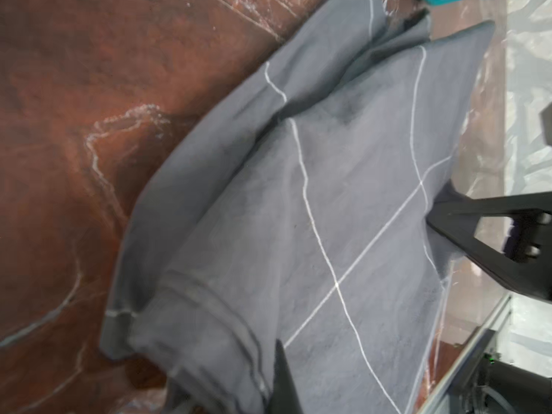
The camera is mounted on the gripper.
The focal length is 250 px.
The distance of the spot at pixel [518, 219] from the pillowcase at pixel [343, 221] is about sixteen centimetres.
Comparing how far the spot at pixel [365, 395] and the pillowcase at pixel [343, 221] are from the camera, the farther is the spot at pixel [365, 395].
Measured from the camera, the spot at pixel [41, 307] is six centimetres away.
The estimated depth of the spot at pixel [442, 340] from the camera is twenty-eight centimetres.
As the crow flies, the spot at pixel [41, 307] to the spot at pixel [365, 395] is sixteen centimetres.
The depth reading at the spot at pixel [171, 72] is eight centimetres.
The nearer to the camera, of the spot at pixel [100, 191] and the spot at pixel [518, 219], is the spot at pixel [100, 191].
